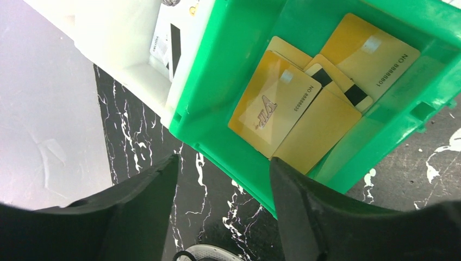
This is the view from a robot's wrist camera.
Question: Looking at this picture, how long is the card near 370,55? Round it.
Answer: roughly 2 inches

Question: distance the white two-compartment bin near 109,25 and the card near 370,55
Round it.
Answer: roughly 9 inches

